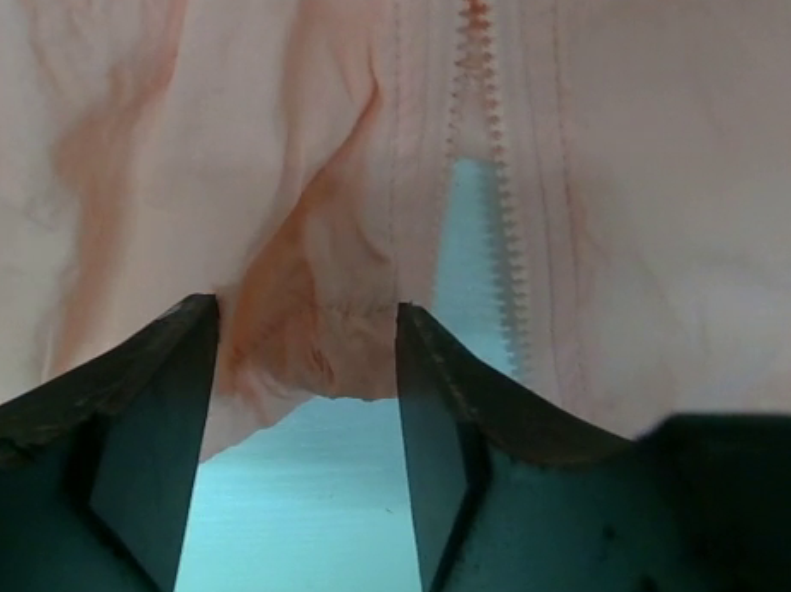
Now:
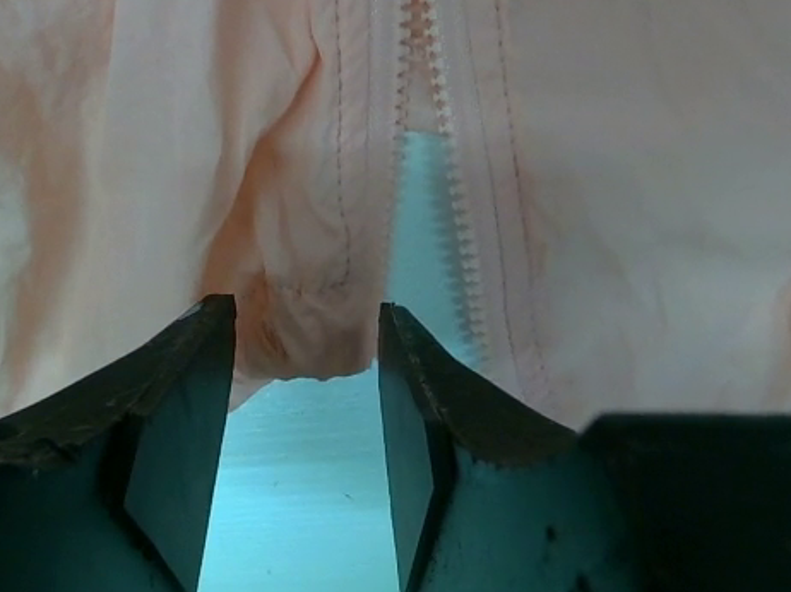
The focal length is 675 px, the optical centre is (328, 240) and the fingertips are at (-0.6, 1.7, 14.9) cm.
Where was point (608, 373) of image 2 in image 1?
[649, 397]
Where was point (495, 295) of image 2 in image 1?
[543, 317]
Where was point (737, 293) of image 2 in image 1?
[776, 320]
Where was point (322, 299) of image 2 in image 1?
[369, 322]
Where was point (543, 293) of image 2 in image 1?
[589, 317]
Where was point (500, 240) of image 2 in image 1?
[551, 267]
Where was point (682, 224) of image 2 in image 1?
[724, 251]
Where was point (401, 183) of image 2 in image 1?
[456, 210]
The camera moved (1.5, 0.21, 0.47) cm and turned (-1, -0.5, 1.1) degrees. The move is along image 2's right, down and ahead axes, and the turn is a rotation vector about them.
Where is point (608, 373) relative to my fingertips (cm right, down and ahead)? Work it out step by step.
Match in image 1: (649, 397)
Lens distortion: small
Corrected for the turn = (649, 397) rotated by (1, 0.5, -1.1) degrees = (658, 379)
Disparity in x = 658 - 608 = 50 px
Pixels from centre = 658 - 328 = 330 px
Depth = (focal length * move right - pixels from centre * move ahead) / disparity = (675 * 1.5 - 330 * 0.47) / 50 = (1012.5 - 155.1) / 50 = 857.4 / 50 = 17.1 cm
Right of the camera = (x - centre x) * depth / focal length = (608 - 328) * 17.1 / 675 = 7.1 cm
Down from the camera = (y - centre y) * depth / focal length = (373 - 240) * 17.1 / 675 = 3.4 cm
From the fingertips = (right, down, depth) - fingertips = (7.1, 3.4, 17.1) - (-0.6, 1.7, 14.9) = (7.7, 1.7, 2.2) cm
Between the fingers? no
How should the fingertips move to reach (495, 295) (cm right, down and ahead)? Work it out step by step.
Match in image 1: (543, 317)
Lens distortion: small
Corrected for the turn = (543, 317) rotated by (1, 0.5, -1.1) degrees = (550, 301)
Disparity in x = 550 - 495 = 55 px
Pixels from centre = 550 - 328 = 222 px
Depth = (focal length * move right - pixels from centre * move ahead) / disparity = (675 * 1.5 - 222 * 0.47) / 55 = (1012.5 - 104.34) / 55 = 908.16 / 55 = 16.5 cm
Right of the camera = (x - centre x) * depth / focal length = (495 - 328) * 16.5 / 675 = 4.1 cm
Down from the camera = (y - centre y) * depth / focal length = (295 - 240) * 16.5 / 675 = 1.3 cm
From the fingertips = (right, down, depth) - fingertips = (4.1, 1.3, 16.5) - (-0.6, 1.7, 14.9) = (4.7, -0.4, 1.6) cm
Between the fingers? maybe
